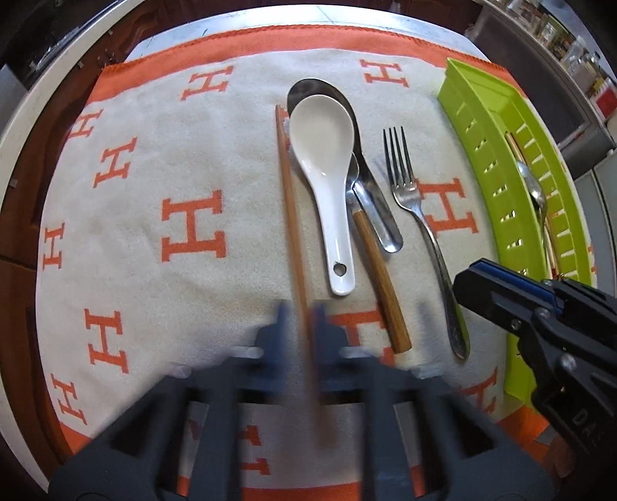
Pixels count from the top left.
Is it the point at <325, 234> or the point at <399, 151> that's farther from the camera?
the point at <399, 151>
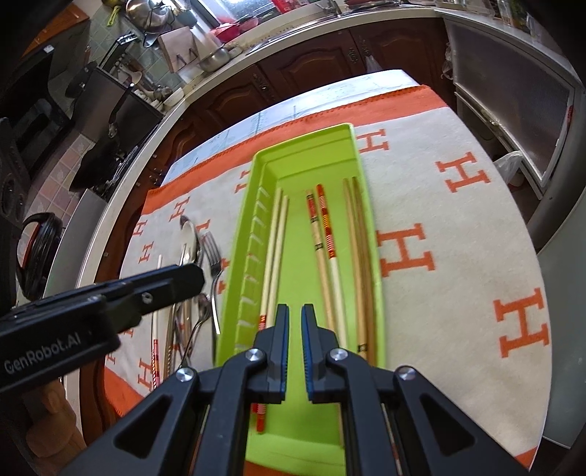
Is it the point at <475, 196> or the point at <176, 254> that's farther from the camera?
the point at <176, 254>
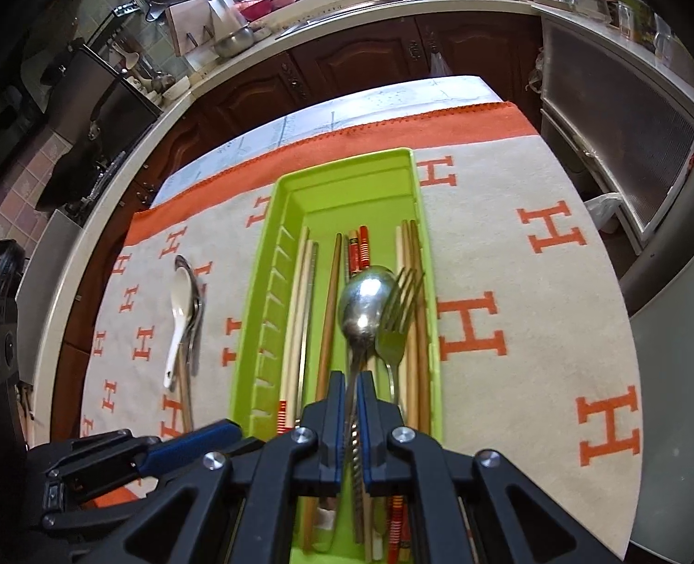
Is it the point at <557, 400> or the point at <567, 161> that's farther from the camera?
the point at <567, 161>
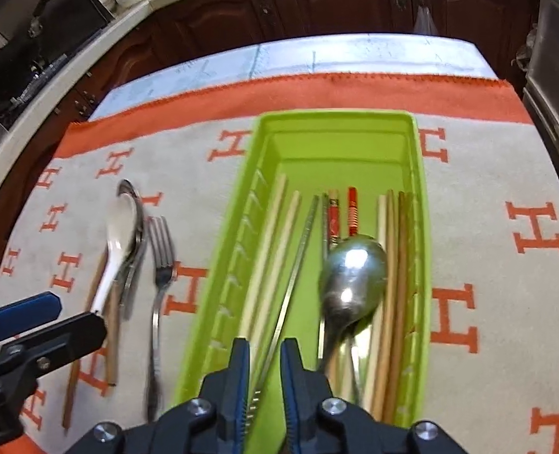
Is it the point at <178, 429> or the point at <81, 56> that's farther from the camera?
the point at <81, 56>
